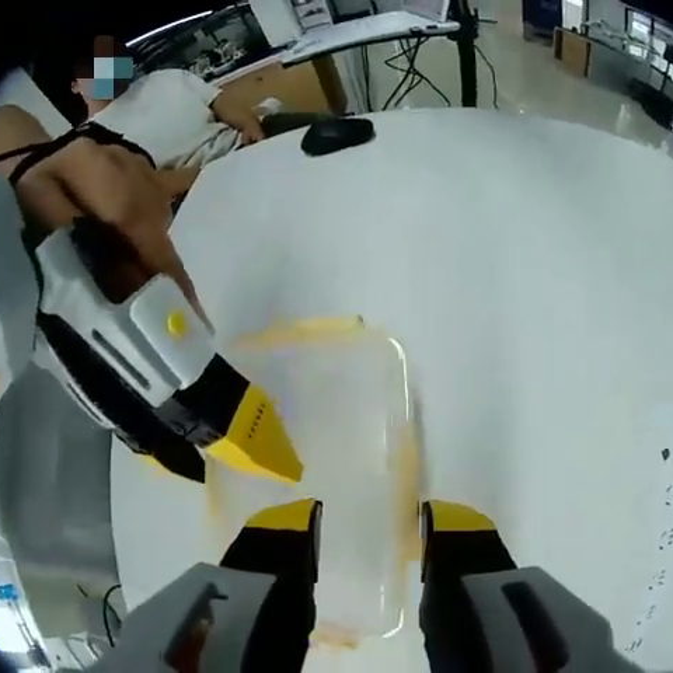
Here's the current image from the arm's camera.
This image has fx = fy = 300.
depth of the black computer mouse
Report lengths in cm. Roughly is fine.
30 cm.

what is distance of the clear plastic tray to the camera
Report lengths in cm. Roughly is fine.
22 cm.

